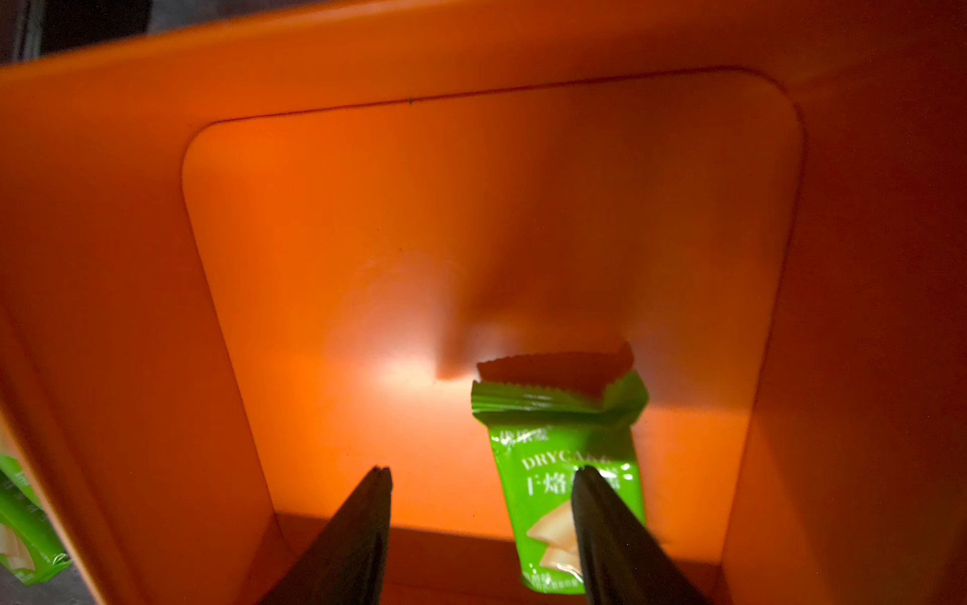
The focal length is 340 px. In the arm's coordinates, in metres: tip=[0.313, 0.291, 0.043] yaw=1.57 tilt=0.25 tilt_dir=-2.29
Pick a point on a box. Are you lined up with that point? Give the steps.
Box: at (366, 235)
Where the gripper would land: (489, 446)
Gap right in the image ≈ -0.043 m
Gap up in the image ≈ 0.061 m
Image right, in the arm's axes = (cos(yaw), sin(yaw)) = (cos(1.57), sin(1.57)) = (0.001, 1.000)
Image up, in the arm's axes = (-sin(yaw), cos(yaw)) = (-1.000, 0.001)
Move = gap right * image right + gap up * image up = -0.043 * (0.001, 1.000) + 0.061 * (-1.000, 0.001) = (-0.061, -0.043) m
Goal = tip + move = (0.313, 0.291) + (-0.061, -0.043) = (0.252, 0.248) m
Distance to move = sqrt((-0.061)^2 + (-0.043)^2) = 0.075 m
Lined up (within 0.02 m)? 0.075 >= 0.02, so no
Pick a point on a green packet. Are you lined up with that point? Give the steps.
Green packet: at (555, 455)
Where the gripper would land: (489, 446)
Gap right in the image ≈ 0.021 m
Gap up in the image ≈ 0.001 m
Image right, in the arm's axes = (cos(yaw), sin(yaw)) = (cos(1.57), sin(1.57)) = (0.001, 1.000)
Image up, in the arm's axes = (-sin(yaw), cos(yaw)) = (-1.000, 0.001)
Move = gap right * image right + gap up * image up = 0.021 * (0.001, 1.000) + 0.001 * (-1.000, 0.001) = (-0.001, 0.021) m
Goal = tip + move = (0.313, 0.291) + (-0.001, 0.021) = (0.312, 0.312) m
Distance to move = sqrt((-0.001)^2 + 0.021^2) = 0.021 m
Lined up (within 0.02 m)? 0.021 >= 0.02, so no
